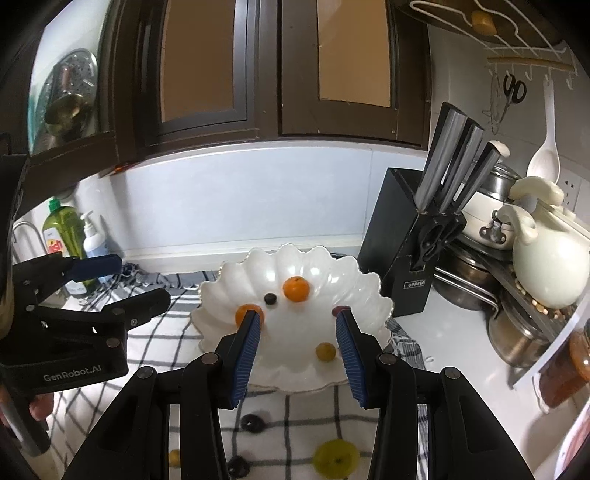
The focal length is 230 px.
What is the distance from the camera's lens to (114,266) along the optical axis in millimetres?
155

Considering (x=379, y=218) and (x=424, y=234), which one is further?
(x=379, y=218)

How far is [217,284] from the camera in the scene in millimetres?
351

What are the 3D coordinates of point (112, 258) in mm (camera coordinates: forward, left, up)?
(152, 165, -4)

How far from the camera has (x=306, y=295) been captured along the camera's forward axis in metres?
0.380

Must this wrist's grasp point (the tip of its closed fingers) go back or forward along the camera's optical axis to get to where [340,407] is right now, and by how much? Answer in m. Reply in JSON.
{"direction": "forward", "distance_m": 0.102}

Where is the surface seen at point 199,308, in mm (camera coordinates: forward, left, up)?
(296, 140, -78)

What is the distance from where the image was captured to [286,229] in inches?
18.23

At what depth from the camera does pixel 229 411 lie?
0.735 ft

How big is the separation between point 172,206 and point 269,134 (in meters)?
0.245

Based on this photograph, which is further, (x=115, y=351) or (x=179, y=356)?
(x=179, y=356)

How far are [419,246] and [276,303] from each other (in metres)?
0.246

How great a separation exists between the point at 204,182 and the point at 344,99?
0.338 meters

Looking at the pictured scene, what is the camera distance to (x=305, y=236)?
1.561ft

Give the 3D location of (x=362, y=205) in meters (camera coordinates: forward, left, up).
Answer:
(0.450, -0.133, 0.100)

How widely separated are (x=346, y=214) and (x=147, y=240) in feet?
1.464

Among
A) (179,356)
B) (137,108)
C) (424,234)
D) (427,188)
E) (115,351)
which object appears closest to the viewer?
(115,351)

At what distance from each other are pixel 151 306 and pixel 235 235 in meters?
0.347

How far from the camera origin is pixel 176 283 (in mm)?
427

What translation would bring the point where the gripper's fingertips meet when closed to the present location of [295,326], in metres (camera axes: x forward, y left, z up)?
(0.214, 0.005, -0.077)

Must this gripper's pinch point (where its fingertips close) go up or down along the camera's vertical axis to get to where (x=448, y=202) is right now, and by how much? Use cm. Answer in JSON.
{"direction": "up", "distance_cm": 10.0}

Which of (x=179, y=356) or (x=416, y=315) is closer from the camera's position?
(x=179, y=356)

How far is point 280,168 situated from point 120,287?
0.437m

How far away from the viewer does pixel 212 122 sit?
44.9 cm

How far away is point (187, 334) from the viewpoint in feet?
1.066

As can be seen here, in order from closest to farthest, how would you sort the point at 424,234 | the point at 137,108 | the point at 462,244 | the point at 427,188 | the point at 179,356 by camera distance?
the point at 427,188 < the point at 424,234 < the point at 179,356 < the point at 462,244 < the point at 137,108

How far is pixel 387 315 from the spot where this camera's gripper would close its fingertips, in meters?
0.201
